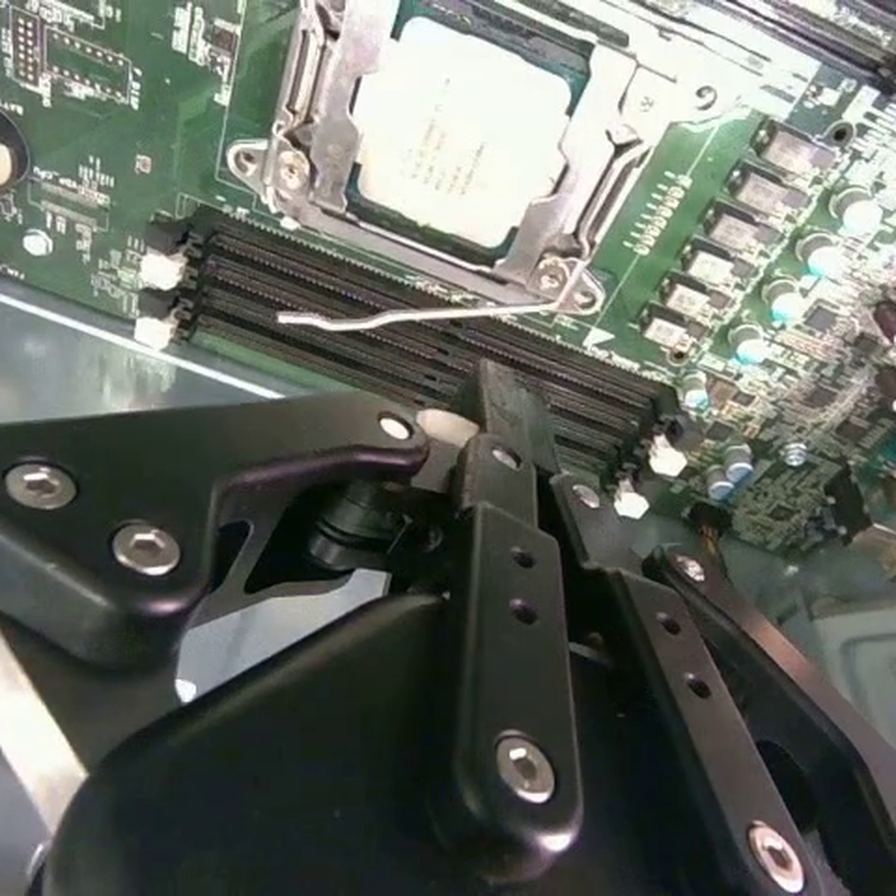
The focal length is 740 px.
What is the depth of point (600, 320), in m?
0.205
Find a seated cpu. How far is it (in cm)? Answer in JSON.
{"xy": [460, 131], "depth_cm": 16.7}
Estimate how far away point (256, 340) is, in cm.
22.0
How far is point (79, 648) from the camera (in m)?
0.068
